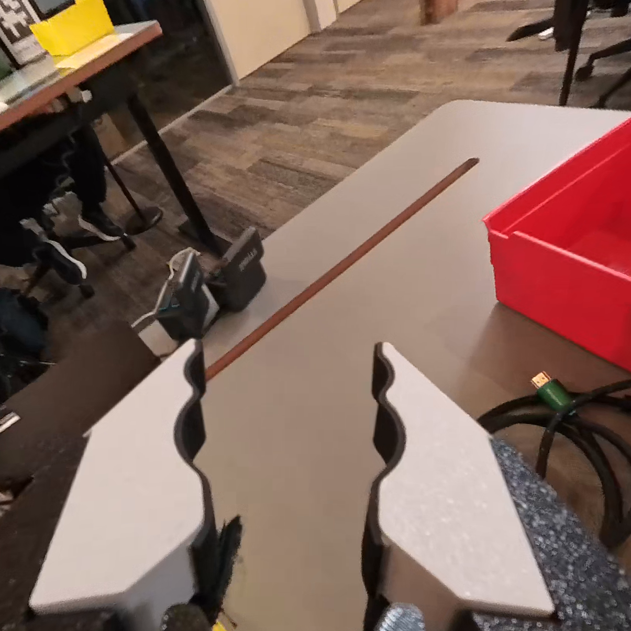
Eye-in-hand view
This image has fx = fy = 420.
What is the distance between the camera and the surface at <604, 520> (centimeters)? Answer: 28.6 cm.
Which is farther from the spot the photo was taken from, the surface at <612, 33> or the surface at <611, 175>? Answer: The surface at <612, 33>.
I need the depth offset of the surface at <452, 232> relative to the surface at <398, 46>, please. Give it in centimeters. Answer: -283.8 cm.
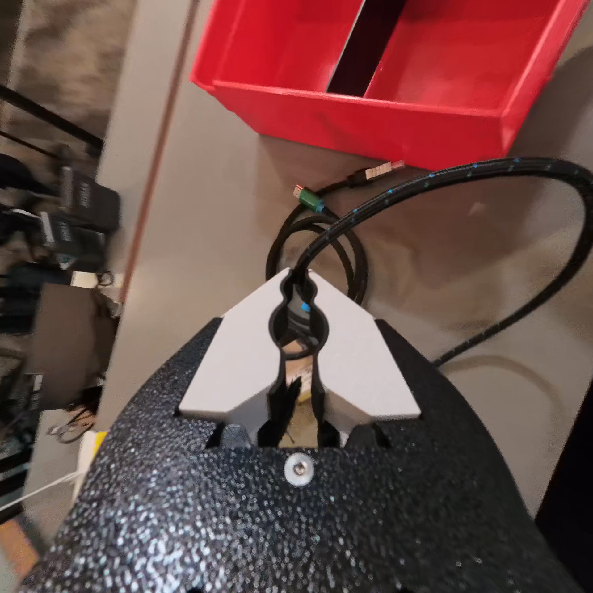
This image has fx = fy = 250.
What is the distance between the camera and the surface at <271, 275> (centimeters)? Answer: 29.6 cm.
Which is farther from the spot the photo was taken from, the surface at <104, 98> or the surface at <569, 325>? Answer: The surface at <104, 98>.
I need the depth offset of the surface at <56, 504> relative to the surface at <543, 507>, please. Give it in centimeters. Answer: 28.4 cm.
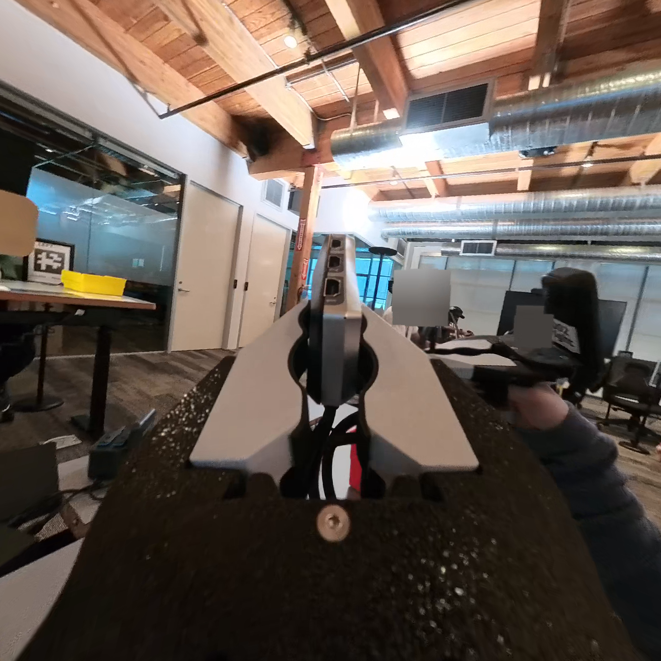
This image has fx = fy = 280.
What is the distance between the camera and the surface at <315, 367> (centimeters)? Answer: 10.3 cm.
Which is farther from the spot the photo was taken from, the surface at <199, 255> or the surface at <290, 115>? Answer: The surface at <199, 255>.
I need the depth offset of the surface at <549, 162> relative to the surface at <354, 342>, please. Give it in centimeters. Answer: 368.0 cm.
